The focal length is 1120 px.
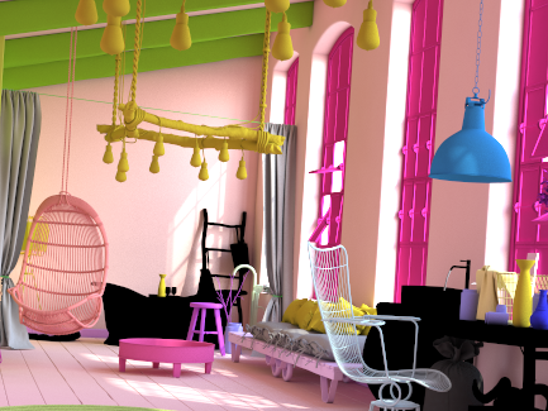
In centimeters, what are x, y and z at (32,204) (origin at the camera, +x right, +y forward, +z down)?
(-299, 1435, 0)

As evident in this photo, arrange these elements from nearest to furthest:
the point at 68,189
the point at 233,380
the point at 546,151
the point at 546,151 < the point at 233,380 < the point at 68,189

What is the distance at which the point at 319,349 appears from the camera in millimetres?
9205

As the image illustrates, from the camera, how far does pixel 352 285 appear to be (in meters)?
11.0

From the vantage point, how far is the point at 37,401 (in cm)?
810

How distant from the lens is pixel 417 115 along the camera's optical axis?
1023 centimetres

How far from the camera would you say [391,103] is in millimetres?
10447

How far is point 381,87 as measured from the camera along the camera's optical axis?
10.6 metres

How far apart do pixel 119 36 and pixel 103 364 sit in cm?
657

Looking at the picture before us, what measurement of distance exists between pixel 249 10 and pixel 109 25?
8.06m

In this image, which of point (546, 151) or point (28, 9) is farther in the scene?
point (28, 9)

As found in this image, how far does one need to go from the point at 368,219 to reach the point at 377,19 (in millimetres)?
1923

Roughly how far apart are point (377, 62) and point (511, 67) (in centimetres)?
266

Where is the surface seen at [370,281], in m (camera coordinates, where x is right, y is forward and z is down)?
(0.90, 10.47, 0.71)

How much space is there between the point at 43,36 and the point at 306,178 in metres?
3.22

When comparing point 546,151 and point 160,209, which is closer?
point 546,151

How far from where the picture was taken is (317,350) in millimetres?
9367

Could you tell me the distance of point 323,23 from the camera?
12625 mm

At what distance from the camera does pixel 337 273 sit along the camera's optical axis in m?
12.2

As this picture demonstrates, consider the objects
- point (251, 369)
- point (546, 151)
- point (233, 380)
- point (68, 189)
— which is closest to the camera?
point (546, 151)

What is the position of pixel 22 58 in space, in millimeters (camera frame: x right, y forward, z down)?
(-2623, 12223, -1527)

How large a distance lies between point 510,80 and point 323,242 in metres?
5.06
